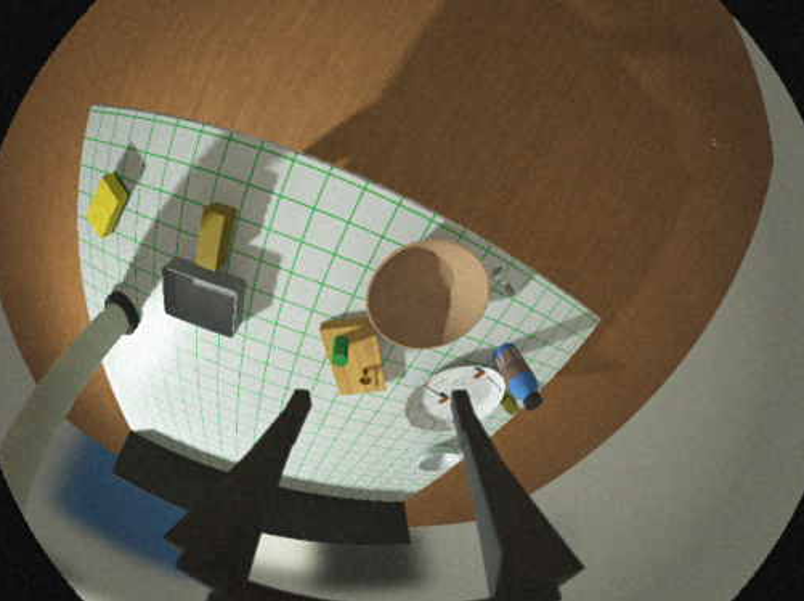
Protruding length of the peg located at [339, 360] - 4.2 centimetres
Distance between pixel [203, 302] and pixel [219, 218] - 16.0 centimetres
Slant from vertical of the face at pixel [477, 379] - 89°
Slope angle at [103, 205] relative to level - 1°
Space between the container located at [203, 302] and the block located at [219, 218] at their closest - 1.9 centimetres
